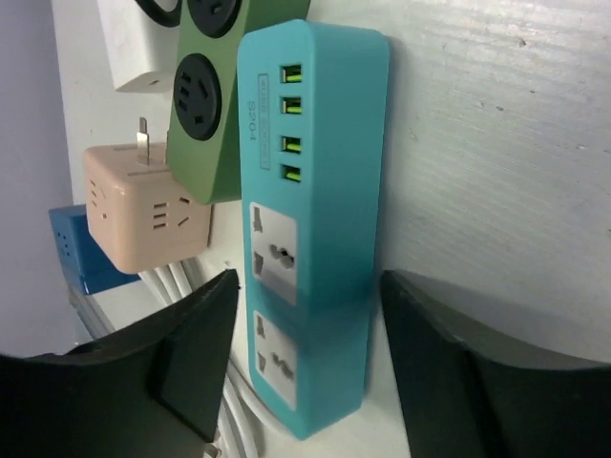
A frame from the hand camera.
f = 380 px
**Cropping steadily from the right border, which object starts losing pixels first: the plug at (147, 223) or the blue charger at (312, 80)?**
The blue charger

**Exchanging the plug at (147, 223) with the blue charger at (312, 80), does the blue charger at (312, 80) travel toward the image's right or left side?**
Left

